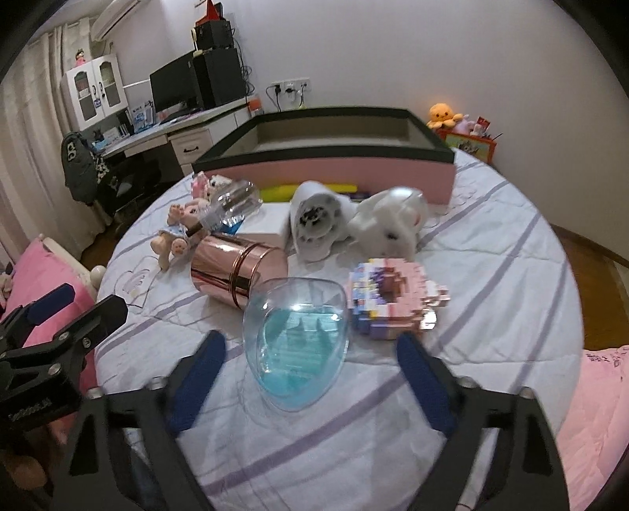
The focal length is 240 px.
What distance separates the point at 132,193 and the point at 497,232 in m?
2.02

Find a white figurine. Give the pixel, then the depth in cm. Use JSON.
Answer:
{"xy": [389, 228], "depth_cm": 15.4}

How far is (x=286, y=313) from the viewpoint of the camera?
0.13 meters

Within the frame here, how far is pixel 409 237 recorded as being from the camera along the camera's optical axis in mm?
153

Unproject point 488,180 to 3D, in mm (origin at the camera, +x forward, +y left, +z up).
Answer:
(250, -246, 123)

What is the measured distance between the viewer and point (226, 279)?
0.446 ft

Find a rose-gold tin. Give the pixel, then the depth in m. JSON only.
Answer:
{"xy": [239, 273], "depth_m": 0.133}

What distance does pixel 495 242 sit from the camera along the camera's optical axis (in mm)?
173

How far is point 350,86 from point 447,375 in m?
1.48

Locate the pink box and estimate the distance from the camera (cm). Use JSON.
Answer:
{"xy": [333, 168], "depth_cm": 21.6}

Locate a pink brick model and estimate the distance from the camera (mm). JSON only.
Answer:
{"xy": [393, 303], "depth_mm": 129}

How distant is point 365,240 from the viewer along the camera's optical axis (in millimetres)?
169

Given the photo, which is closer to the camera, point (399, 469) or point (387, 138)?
point (399, 469)

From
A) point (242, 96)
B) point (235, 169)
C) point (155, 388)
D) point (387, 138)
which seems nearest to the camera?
point (155, 388)

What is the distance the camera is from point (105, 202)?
1311 mm

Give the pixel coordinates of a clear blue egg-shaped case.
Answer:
[298,346]

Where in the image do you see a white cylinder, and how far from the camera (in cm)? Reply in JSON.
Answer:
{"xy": [314, 223], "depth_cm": 18.3}

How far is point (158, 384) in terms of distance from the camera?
0.07 metres

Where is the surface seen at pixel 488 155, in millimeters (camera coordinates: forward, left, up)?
(891, -919, 589)

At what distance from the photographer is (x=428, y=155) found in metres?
0.19

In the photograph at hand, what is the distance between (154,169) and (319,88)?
1.39 m

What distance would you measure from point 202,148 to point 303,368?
50.71 inches

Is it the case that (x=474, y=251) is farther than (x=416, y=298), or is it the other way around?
(x=474, y=251)
